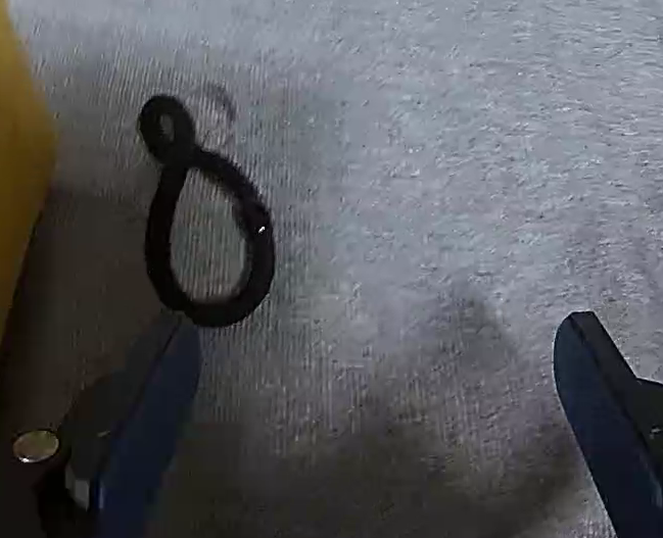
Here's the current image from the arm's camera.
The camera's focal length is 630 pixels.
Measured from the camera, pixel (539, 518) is 4.9 in away.
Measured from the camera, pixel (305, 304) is 5.7 in away.
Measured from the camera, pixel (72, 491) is 2.9 in away.
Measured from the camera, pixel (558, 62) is 7.2 in away.
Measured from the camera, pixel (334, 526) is 4.8 in away.
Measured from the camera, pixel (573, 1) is 7.8 in away.
